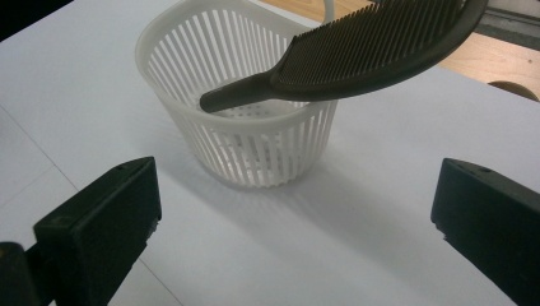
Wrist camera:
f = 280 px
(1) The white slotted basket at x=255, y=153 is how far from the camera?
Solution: ~17.2 cm.
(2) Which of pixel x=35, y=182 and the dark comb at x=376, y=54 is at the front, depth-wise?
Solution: The dark comb at x=376, y=54.
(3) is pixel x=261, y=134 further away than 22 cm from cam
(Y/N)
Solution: N.
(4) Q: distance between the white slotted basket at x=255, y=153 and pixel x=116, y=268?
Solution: ~11.2 cm.
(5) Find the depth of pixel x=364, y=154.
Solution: ~22.7 cm.
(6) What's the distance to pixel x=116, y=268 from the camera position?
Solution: ~6.8 cm.
